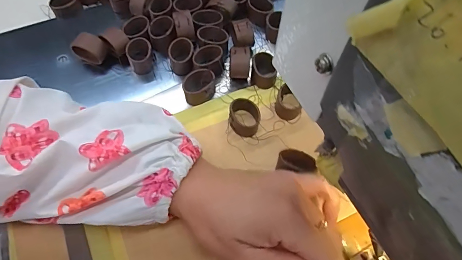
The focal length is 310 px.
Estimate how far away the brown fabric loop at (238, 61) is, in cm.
29.8
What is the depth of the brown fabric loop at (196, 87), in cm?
29.0
